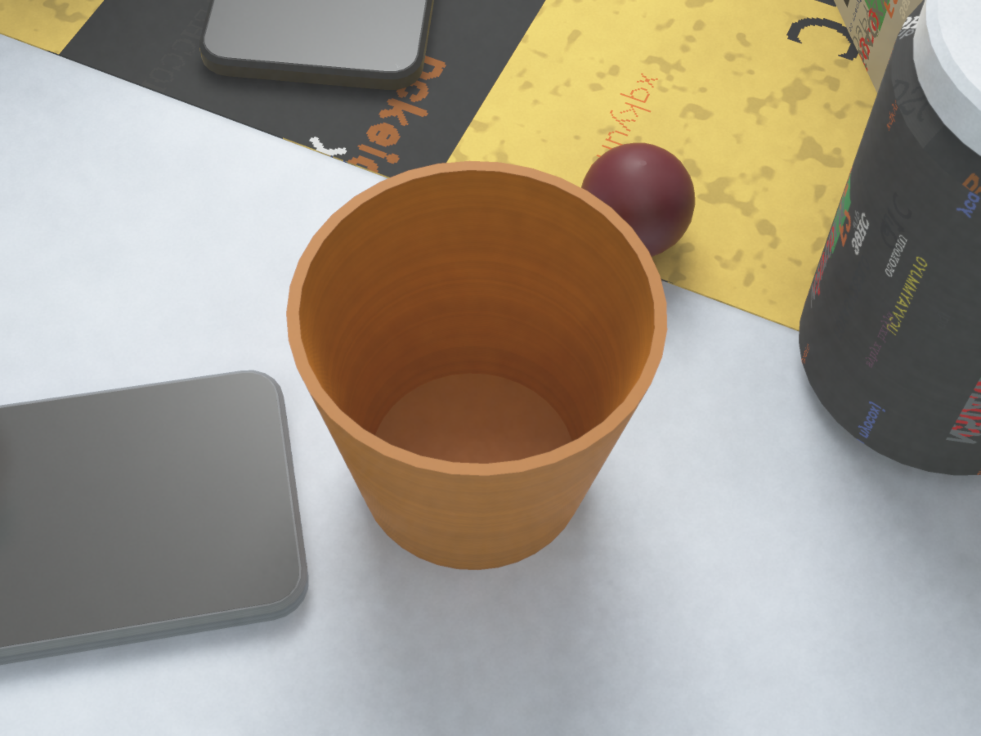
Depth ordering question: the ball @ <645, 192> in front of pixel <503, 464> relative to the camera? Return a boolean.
False
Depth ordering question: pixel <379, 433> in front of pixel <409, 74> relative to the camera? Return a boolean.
True
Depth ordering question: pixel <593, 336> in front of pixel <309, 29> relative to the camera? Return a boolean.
True
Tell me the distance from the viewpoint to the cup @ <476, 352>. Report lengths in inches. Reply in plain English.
Somewhere near 17.0 in.
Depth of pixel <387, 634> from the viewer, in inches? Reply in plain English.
It's 15.8 in away.
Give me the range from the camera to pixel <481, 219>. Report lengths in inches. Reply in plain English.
Approximately 15.6 in.
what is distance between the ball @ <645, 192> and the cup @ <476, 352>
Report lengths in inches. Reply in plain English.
It comes to 2.7 in.
